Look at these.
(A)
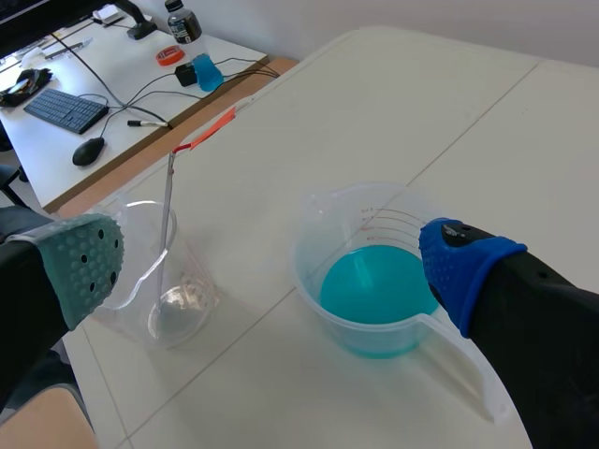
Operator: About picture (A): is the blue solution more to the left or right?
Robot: Left
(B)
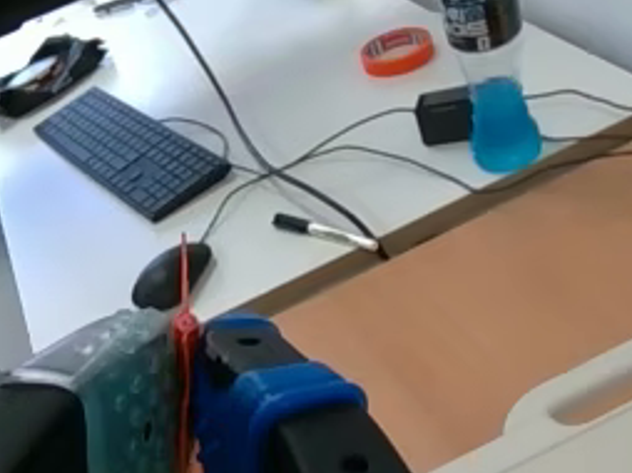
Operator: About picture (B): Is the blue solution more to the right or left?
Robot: Right
